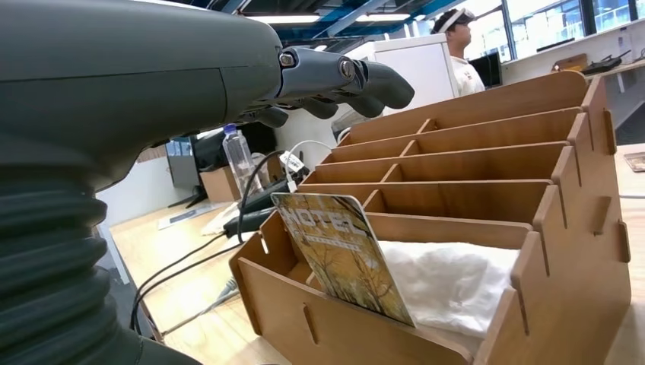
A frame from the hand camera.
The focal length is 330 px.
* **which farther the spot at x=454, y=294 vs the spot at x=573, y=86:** The spot at x=573, y=86
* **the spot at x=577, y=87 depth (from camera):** 18 cm
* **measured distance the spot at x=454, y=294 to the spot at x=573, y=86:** 14 cm
